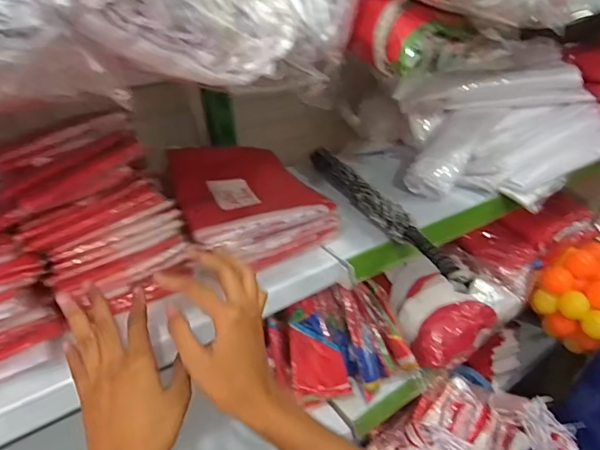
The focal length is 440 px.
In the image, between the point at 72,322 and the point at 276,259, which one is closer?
the point at 72,322

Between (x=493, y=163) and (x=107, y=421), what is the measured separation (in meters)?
0.70

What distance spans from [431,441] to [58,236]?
2.220ft

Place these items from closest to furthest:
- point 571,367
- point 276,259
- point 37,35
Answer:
1. point 37,35
2. point 276,259
3. point 571,367

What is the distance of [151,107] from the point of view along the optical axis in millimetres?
748

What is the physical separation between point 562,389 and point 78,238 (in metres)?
1.66

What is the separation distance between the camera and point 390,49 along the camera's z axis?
1.191 ft

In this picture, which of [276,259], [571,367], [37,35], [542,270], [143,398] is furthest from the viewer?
[571,367]

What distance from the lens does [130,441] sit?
0.35m

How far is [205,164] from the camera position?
75.2 cm

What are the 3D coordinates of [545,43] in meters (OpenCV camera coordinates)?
(0.571, -0.420, 0.954)

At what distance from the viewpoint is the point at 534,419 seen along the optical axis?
84.5 cm

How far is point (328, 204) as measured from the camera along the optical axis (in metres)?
0.62

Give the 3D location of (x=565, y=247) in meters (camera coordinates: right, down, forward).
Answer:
(0.622, 0.054, 0.949)

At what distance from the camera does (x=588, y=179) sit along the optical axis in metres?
1.06

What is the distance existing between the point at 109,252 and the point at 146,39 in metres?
0.32

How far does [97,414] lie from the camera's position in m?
0.37

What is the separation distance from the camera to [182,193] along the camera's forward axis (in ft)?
2.33

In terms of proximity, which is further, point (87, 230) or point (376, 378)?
point (376, 378)

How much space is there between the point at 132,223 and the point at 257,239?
14.6cm

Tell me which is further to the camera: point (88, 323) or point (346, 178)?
point (346, 178)

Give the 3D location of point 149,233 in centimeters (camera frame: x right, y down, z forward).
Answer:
(-17.3, 1.1, 54.6)

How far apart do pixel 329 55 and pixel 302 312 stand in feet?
1.72
